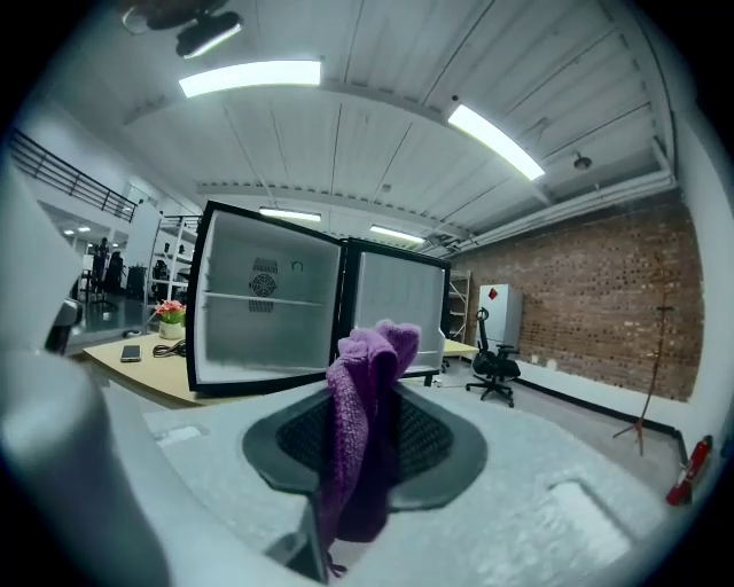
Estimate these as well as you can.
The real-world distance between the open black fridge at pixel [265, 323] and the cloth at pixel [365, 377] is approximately 633 millimeters.
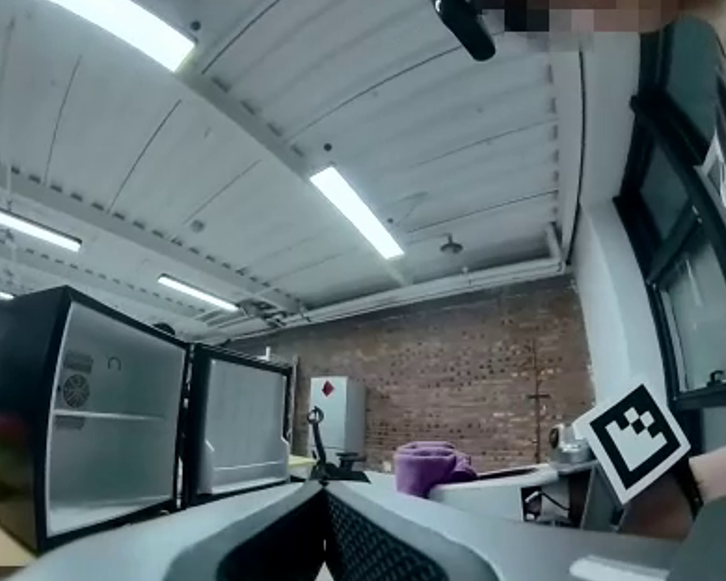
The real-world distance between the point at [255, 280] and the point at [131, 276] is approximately 1819 millimeters.
